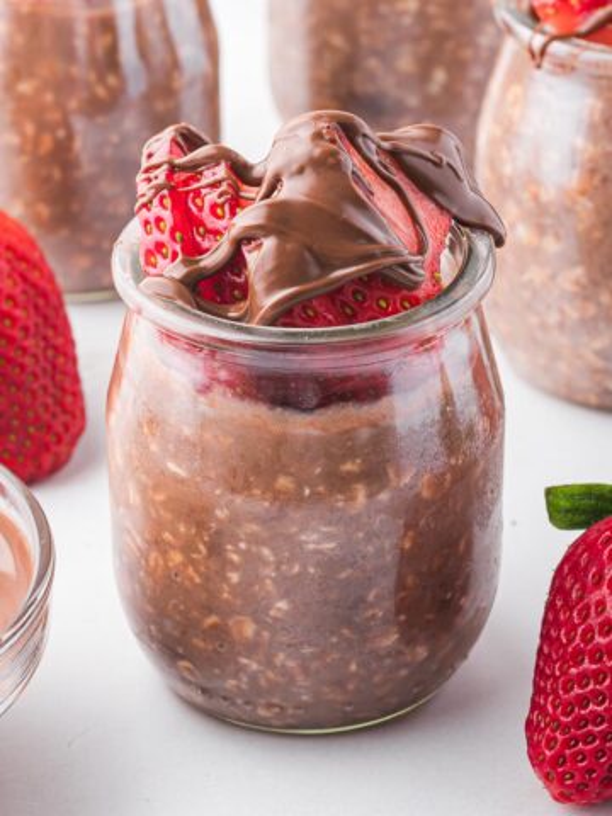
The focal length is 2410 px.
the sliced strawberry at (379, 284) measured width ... 1.1 inches
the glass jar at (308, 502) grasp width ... 2.8 inches
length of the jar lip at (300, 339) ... 2.4 inches
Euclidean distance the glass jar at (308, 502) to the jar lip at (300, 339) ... 1.2 inches
